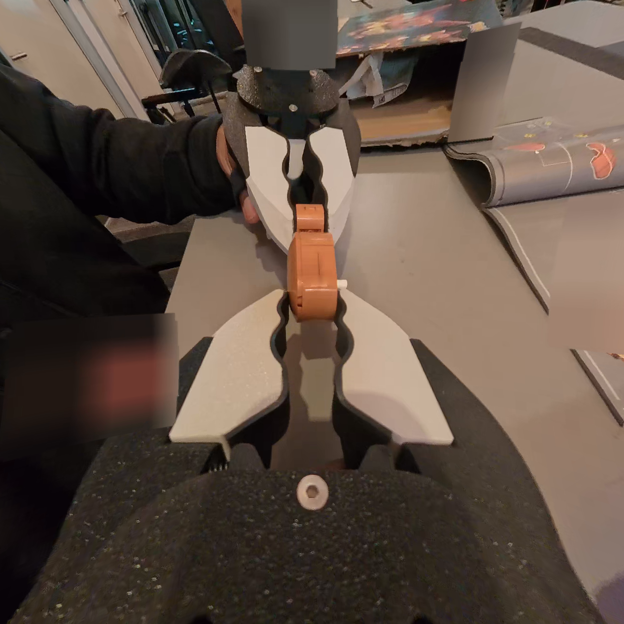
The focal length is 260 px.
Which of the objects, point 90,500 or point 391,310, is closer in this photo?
point 90,500

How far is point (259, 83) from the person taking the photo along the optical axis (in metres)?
0.182

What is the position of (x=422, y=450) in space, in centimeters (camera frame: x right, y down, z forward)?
(2.6, 3.2, 6.1)

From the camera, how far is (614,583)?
11.0 cm

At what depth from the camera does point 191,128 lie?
10.99 inches

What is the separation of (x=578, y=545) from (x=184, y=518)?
17.3 centimetres

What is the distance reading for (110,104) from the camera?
235.5 cm

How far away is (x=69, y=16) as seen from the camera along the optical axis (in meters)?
1.996

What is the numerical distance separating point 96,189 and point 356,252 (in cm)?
32.6

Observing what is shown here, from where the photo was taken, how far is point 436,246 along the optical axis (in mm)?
234

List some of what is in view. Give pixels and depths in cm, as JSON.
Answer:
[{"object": "open instruction booklet", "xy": [540, 175], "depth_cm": 21.8}, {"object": "cardboard box", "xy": [405, 114], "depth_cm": 38.6}, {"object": "table", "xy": [422, 270], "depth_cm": 22.1}]

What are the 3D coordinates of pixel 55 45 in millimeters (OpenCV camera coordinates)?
(-1885, -1964, 1926)

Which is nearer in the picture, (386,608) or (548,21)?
(386,608)

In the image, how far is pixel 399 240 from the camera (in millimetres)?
247

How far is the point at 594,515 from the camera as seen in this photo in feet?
0.400

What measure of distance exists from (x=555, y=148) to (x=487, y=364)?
0.201 metres

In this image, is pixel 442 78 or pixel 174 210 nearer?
pixel 174 210

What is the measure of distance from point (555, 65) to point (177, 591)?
0.673 meters
